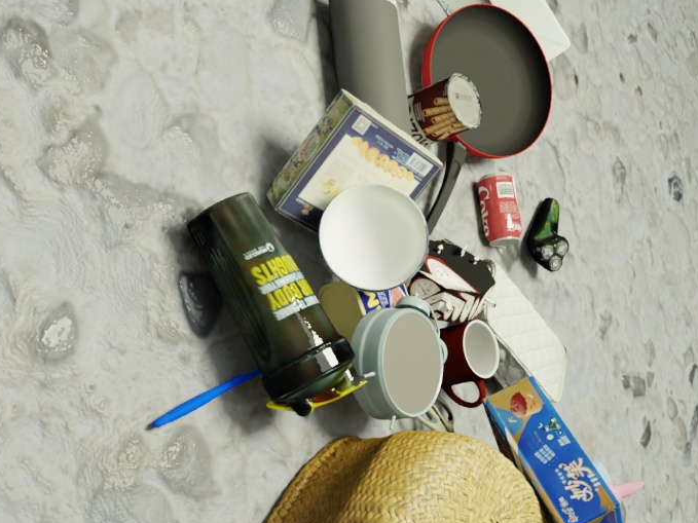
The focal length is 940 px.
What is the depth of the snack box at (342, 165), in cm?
104.2
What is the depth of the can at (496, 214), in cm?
133.8
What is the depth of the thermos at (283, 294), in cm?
93.2
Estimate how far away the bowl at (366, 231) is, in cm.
102.5
